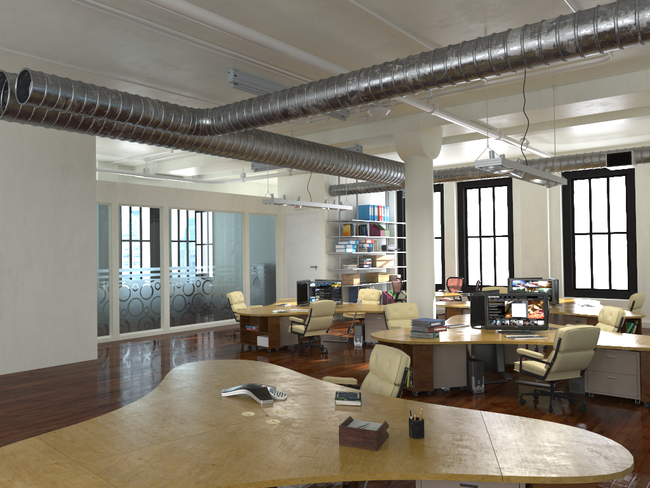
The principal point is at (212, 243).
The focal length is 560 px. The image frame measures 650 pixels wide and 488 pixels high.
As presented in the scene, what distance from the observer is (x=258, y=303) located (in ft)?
52.3

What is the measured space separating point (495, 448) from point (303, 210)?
1300 cm

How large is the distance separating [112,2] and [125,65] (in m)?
1.91

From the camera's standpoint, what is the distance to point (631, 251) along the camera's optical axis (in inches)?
546

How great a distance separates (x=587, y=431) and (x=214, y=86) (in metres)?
6.60

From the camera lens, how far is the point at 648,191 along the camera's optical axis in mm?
13491

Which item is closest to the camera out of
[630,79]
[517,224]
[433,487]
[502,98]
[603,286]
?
[433,487]

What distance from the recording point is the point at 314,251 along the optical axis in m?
15.8

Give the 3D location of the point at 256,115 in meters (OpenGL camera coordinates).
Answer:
(0.51, 1.46, -6.44)

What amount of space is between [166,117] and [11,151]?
375 centimetres

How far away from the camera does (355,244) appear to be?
15.7 m

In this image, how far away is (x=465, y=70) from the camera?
190 inches

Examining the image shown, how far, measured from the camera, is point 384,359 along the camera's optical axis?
508 cm

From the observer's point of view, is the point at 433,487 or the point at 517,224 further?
the point at 517,224

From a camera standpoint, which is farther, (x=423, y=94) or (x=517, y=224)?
(x=517, y=224)

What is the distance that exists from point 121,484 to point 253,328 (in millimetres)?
8224

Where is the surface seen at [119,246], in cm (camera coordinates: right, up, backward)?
(-208, -5, -1261)

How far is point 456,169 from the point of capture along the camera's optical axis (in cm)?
1266

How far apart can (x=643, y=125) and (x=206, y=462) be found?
1286 centimetres

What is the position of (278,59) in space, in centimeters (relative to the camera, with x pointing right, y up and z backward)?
(87, 243, -741)

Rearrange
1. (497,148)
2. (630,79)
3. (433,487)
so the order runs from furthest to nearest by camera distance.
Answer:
(497,148) > (630,79) > (433,487)

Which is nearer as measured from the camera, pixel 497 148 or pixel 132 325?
pixel 132 325

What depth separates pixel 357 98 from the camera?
558 centimetres
